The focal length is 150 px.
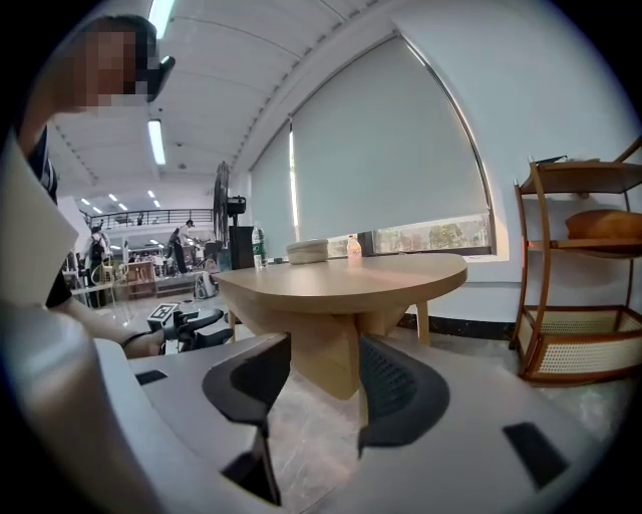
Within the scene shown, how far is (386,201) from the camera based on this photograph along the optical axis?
1133 mm

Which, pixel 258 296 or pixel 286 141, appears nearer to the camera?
pixel 258 296

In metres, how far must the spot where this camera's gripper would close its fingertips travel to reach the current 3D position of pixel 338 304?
0.031

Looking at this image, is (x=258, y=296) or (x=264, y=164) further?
(x=264, y=164)

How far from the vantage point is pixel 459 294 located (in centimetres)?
66.4

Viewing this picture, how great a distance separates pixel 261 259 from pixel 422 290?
0.717 metres

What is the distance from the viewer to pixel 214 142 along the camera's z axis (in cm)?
239.2

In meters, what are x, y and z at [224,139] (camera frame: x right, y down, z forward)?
(-2.180, -2.573, 2.428)

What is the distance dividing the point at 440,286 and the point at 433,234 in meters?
1.188

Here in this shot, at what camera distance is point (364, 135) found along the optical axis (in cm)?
116.2

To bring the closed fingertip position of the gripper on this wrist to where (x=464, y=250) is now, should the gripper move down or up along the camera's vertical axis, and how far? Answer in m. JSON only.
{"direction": "up", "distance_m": 0.105}

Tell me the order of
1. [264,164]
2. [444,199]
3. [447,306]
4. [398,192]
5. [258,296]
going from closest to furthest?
[258,296]
[447,306]
[444,199]
[398,192]
[264,164]

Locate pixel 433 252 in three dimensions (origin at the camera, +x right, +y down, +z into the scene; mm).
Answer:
(833, -41, 1018)

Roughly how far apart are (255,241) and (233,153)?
12.655ft

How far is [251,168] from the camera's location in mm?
3305

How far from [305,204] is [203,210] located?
161.37 inches

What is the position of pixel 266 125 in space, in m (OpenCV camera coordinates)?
(-1.069, -2.408, 2.156)

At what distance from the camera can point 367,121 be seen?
1.111 meters

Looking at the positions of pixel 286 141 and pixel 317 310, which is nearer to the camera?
pixel 317 310

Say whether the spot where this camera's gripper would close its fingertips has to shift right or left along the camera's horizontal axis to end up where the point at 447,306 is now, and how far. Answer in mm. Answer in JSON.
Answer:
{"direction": "right", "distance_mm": 714}

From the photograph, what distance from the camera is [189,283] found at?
2860 mm

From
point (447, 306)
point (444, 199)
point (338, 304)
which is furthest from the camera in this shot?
point (444, 199)

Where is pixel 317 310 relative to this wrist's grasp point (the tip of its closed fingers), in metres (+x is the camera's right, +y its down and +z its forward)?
(0.000, -0.005, 0.027)

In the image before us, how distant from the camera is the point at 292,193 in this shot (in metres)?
2.049

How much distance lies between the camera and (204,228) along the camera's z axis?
13.111ft

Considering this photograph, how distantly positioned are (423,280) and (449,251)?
1.139 m

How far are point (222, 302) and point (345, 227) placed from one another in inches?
83.60
